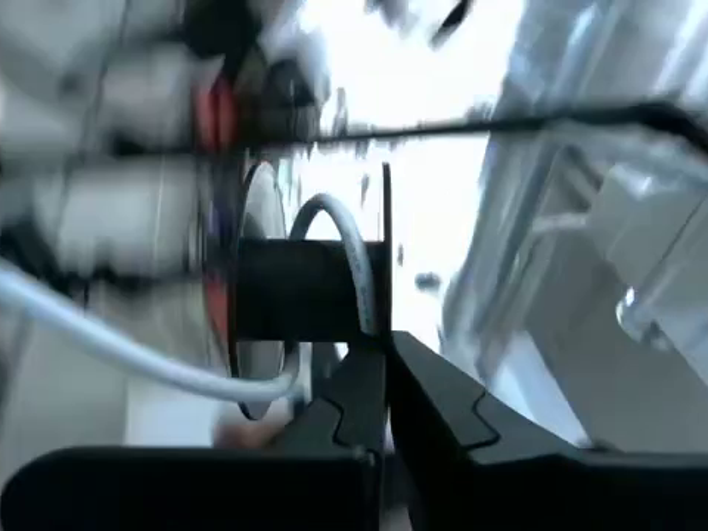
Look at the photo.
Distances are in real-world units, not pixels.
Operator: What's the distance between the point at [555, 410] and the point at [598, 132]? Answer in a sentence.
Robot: My estimate is 2.70 m.
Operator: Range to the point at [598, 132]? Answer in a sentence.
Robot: It's 0.76 m away.
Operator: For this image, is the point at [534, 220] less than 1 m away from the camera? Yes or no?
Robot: no
